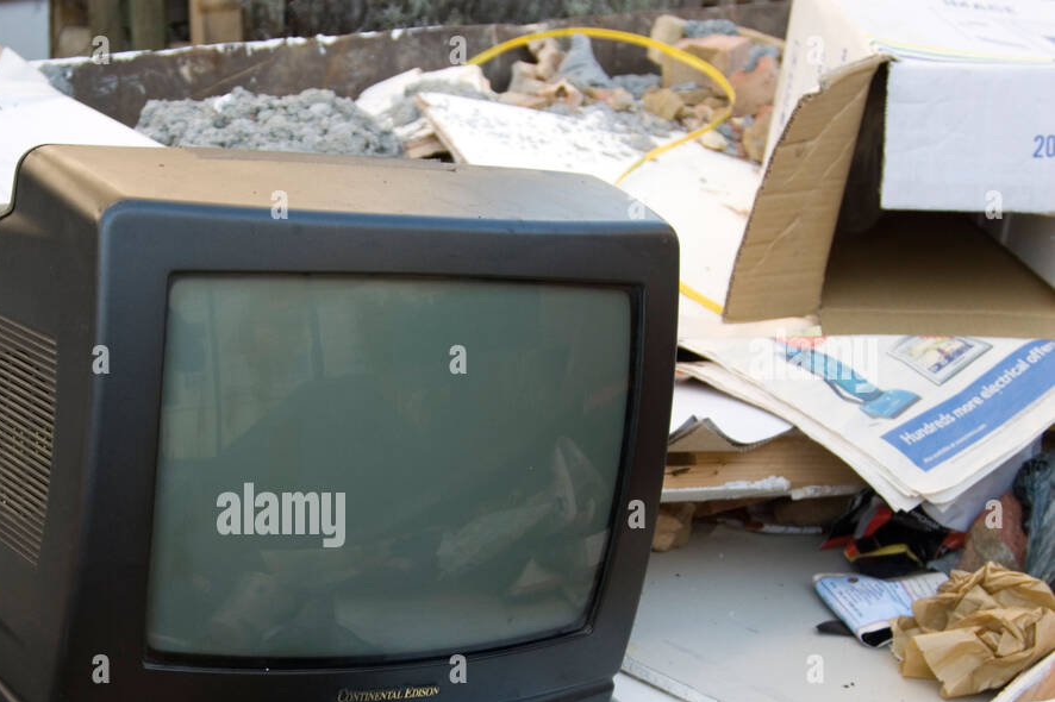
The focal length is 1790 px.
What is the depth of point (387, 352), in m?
0.90
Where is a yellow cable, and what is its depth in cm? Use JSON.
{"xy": [666, 145], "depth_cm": 151.2}
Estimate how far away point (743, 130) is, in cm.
156.7
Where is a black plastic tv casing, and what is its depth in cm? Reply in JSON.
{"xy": [106, 462], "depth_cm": 85.6}
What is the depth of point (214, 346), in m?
0.87
